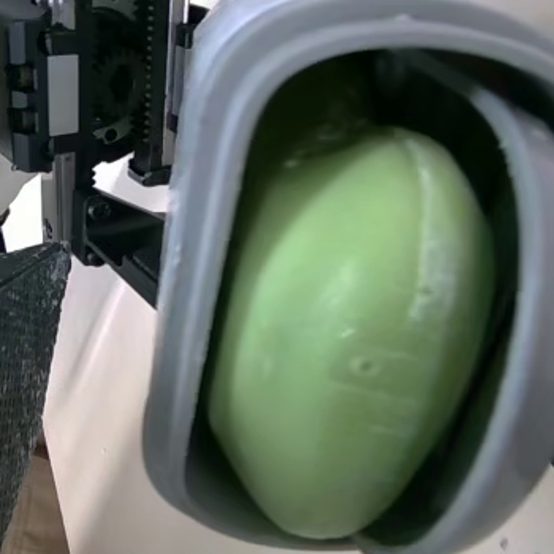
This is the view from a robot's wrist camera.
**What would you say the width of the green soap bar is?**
2.3 cm

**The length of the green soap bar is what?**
3.9 cm

